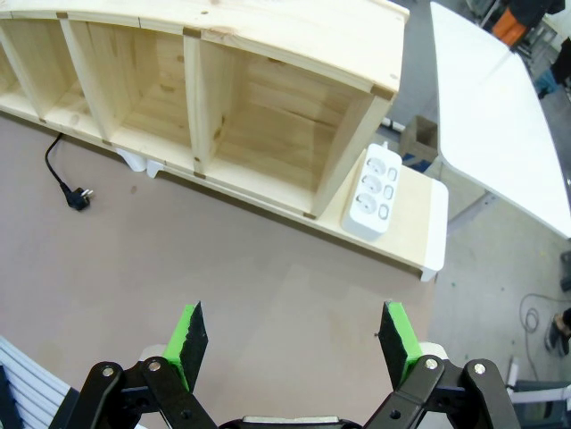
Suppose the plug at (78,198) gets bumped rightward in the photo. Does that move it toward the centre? yes
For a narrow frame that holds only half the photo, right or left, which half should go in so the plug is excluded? right
